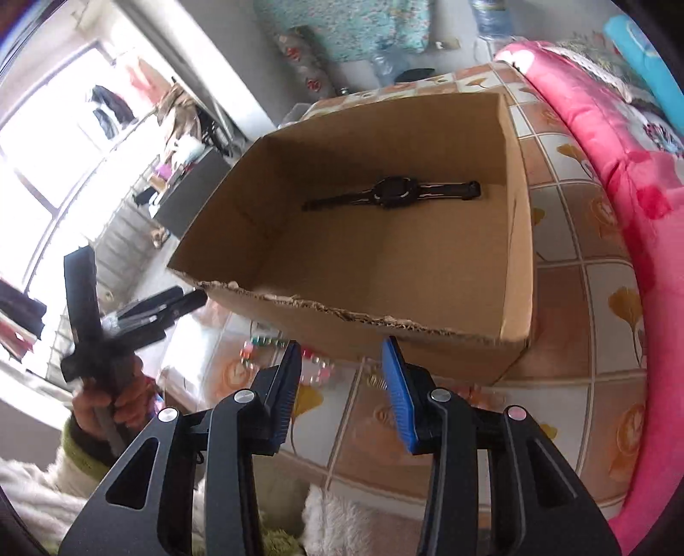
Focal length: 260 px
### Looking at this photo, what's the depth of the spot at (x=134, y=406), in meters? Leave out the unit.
0.177

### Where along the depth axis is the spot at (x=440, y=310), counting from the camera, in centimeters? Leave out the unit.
20.7

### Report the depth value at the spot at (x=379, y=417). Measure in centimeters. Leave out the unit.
18.9

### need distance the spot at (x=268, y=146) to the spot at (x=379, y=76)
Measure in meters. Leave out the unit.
1.668

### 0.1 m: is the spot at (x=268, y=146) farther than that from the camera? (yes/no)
yes

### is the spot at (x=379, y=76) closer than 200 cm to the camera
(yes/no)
yes

